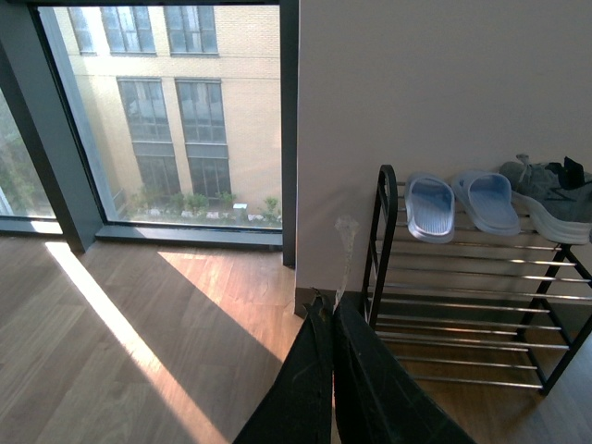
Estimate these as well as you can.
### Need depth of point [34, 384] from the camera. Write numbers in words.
Ninety-five centimetres.

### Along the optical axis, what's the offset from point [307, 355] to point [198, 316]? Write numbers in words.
One hundred seven centimetres.

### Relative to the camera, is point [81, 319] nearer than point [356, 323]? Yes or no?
No.

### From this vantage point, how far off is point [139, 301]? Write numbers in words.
One hundred twenty-one centimetres.

